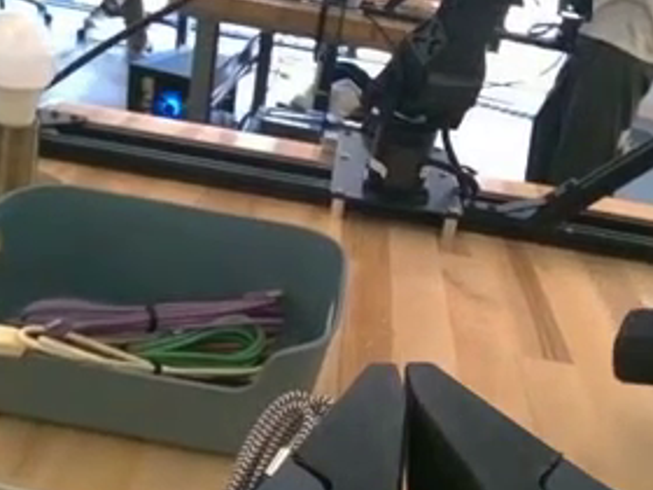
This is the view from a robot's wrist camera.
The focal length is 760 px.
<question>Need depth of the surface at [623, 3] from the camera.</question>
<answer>76.3 inches</answer>
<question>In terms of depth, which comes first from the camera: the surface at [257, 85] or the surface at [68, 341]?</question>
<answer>the surface at [68, 341]</answer>
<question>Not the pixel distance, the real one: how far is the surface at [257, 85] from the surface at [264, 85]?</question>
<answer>1.5 inches</answer>
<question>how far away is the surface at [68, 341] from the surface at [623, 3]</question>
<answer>75.5 inches</answer>
